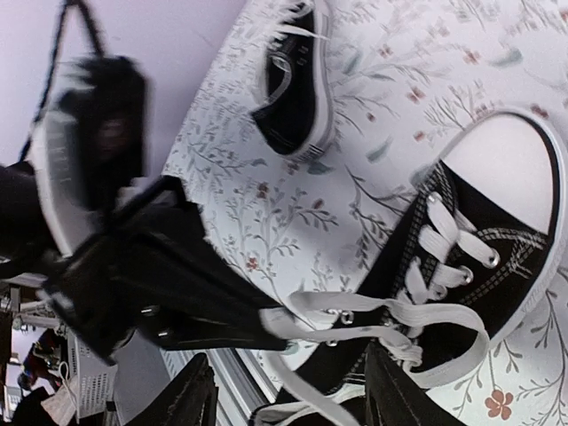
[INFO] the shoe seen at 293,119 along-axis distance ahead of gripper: 18.6 cm
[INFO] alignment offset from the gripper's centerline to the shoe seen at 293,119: 0.6 cm to the right and 5.3 cm up
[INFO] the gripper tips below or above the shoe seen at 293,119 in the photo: below
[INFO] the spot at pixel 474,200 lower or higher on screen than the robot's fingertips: higher
